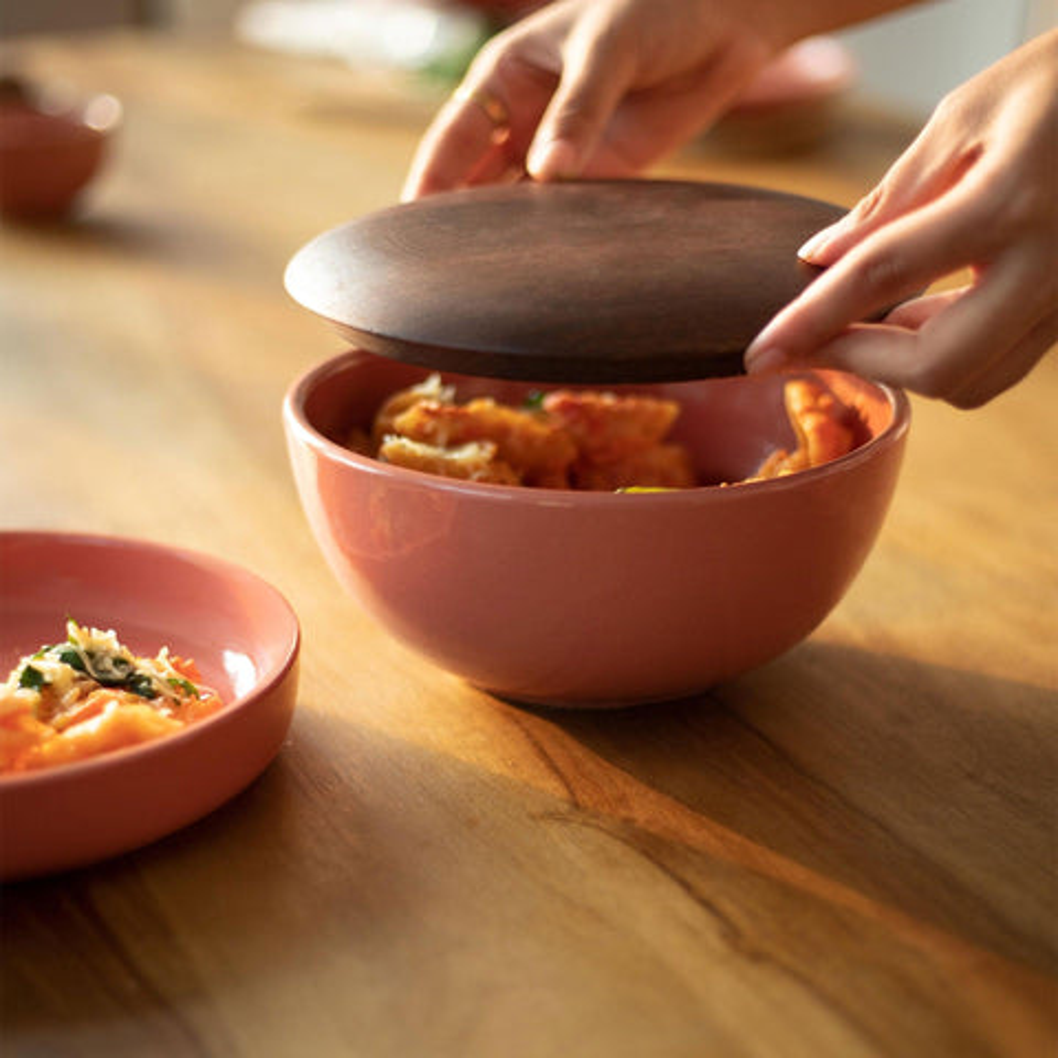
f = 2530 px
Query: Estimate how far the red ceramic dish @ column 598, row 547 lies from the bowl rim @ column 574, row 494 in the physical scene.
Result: 17 mm
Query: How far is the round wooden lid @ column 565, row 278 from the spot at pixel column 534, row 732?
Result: 141 mm
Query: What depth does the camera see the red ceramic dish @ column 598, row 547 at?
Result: 709 mm
